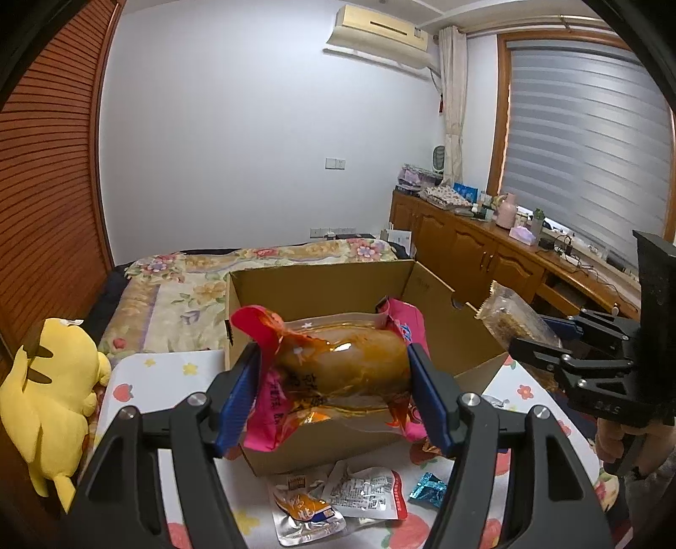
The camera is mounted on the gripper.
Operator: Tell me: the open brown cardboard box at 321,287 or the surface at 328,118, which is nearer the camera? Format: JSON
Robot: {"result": "open brown cardboard box at 321,287"}
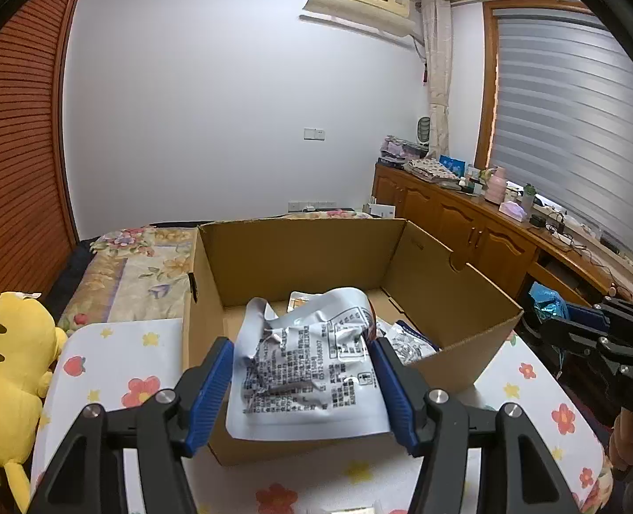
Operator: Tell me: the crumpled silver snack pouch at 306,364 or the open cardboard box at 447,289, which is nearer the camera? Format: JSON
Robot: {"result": "crumpled silver snack pouch"}
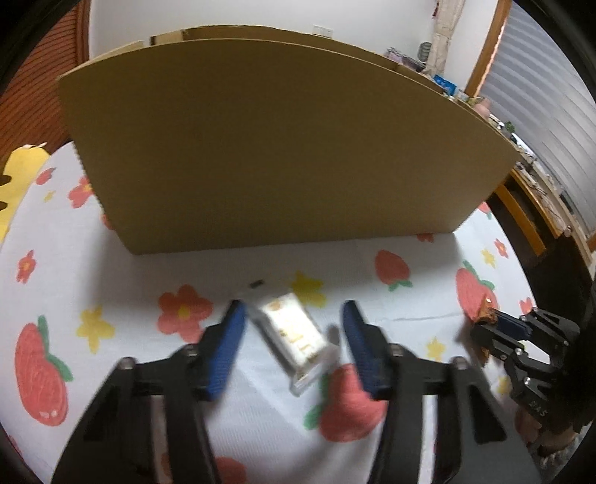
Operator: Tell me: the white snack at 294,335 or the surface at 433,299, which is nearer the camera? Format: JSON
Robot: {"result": "white snack at 294,335"}
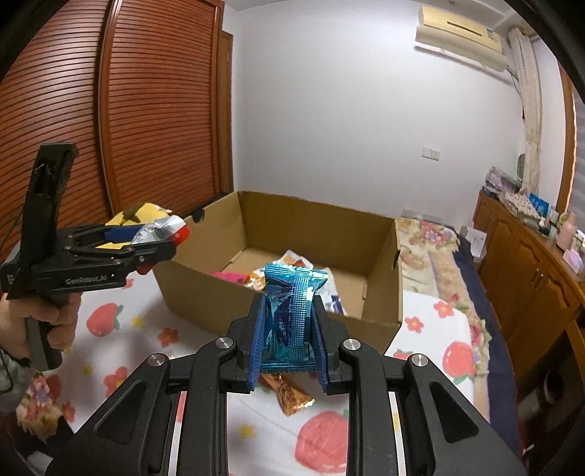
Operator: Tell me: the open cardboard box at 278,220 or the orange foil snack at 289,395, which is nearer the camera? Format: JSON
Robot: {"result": "orange foil snack"}
